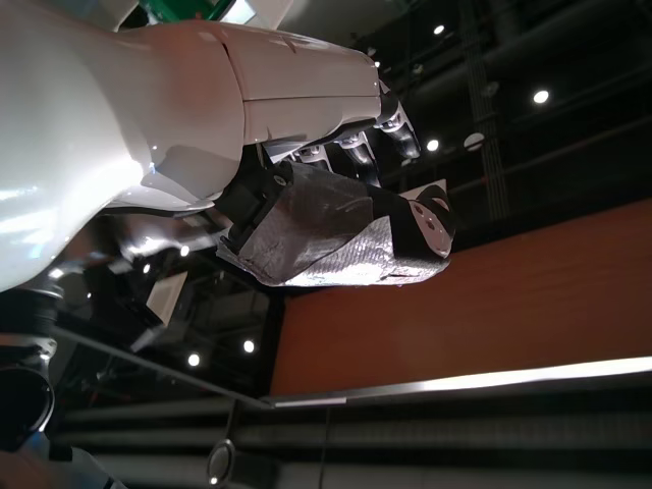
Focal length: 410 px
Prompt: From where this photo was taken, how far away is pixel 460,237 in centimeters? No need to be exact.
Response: Depth: 80 centimeters.

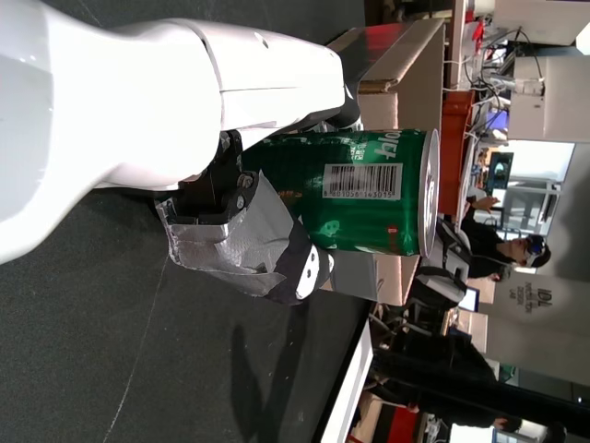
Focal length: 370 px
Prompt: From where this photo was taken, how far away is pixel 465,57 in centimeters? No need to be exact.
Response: Depth: 138 centimeters.

